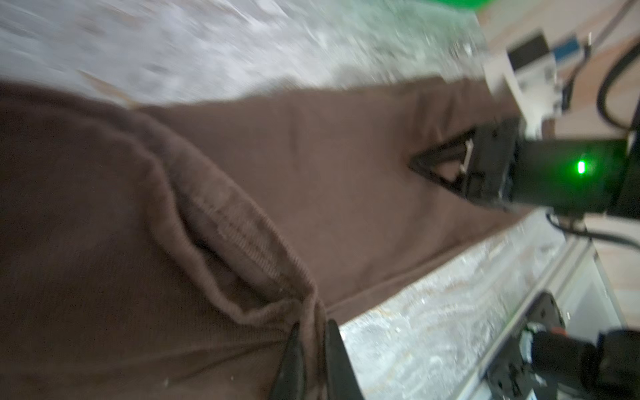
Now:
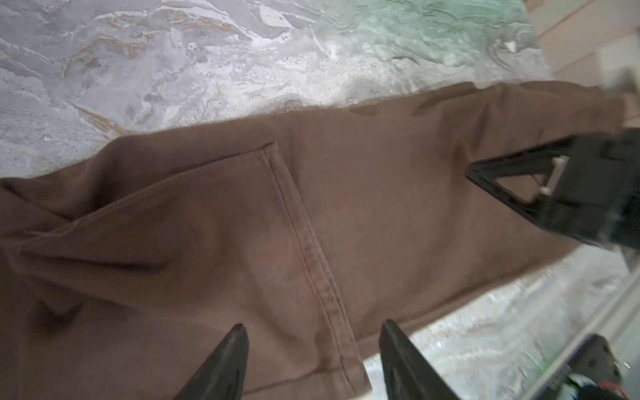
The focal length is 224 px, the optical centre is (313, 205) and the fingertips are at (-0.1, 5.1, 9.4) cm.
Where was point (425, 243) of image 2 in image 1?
[408, 210]
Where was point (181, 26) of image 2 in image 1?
[183, 3]
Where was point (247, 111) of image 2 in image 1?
[247, 87]
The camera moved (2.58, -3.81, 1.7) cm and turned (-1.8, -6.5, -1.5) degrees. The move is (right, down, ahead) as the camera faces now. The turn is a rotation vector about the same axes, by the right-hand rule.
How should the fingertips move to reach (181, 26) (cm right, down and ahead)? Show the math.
Match in image 1: (183, 3)
Lens distortion: small
Without the rotation = (183, 3) rotated by (1.8, 6.5, 1.5) degrees = (217, -1)
Disparity in x = 217 - 181 = 36 px
Pixels from centre = 217 - 313 = -96 px
Depth = (focal length · move right - pixels from centre · move ahead) / disparity = (224 · 2.58 - (-96) · 1.7) / 36 = (577.92 - (-163.2)) / 36 = 741.12 / 36 = 20.6 cm
Right of the camera ≈ -12.1 cm
Down from the camera ≈ -15.5 cm
From the fingertips = (right, down, depth) - fingertips = (-12.1, -15.5, 20.6) - (-0.1, 5.1, 9.4) = (-12.0, -20.6, 11.2) cm
Between the fingers? no
